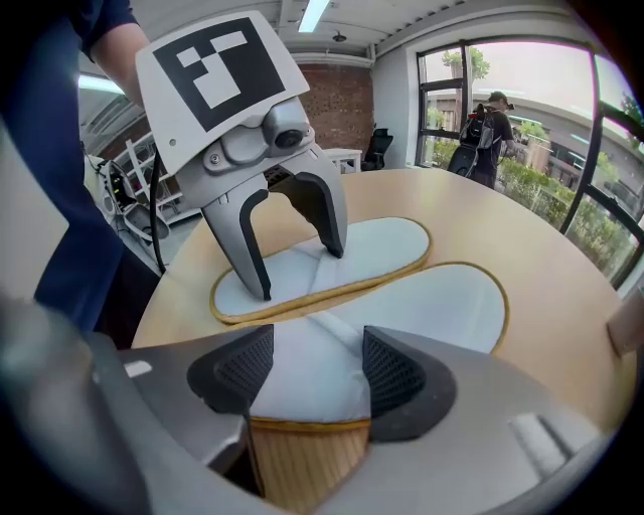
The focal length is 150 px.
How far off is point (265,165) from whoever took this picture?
9.3 centimeters
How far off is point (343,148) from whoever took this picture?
285.9 centimeters
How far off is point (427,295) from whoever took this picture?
11.0 centimeters
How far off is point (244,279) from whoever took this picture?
11.0 centimeters
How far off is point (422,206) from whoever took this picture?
26.1 centimeters
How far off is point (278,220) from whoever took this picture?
26.9 centimeters
